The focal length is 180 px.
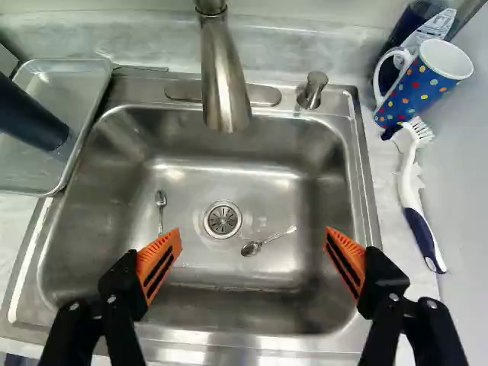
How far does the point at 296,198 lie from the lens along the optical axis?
544 millimetres

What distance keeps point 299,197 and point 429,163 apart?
28.7 cm

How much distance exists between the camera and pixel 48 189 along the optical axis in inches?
12.96

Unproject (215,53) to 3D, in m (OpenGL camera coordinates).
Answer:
(-0.034, 0.130, -0.173)

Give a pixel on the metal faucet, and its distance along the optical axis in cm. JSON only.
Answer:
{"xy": [225, 84], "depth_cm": 17.1}

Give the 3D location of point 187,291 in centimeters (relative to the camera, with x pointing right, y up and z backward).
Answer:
(-15.2, -24.3, -43.6)

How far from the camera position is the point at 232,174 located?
22.15 inches

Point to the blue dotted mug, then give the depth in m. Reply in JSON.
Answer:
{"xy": [423, 86], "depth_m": 0.289}

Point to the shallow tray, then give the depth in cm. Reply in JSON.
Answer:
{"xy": [77, 85], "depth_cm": 41.2}

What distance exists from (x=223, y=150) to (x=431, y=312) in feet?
1.673

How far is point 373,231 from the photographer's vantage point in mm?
329

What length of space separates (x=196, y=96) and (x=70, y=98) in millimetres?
286

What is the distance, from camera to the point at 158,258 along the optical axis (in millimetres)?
140

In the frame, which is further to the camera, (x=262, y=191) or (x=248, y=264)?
(x=262, y=191)

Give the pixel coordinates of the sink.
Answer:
(230, 309)

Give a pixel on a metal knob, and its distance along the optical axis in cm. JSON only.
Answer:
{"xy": [313, 89], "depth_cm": 37.1}

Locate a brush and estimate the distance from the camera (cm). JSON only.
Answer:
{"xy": [412, 197], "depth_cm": 33.1}

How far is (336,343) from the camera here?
0.277 m

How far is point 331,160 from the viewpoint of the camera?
41.9 centimetres

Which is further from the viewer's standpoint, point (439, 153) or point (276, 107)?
point (276, 107)

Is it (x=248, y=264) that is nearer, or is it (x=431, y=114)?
(x=431, y=114)

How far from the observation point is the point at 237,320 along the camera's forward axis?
317 mm

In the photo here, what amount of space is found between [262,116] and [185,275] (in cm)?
44.4
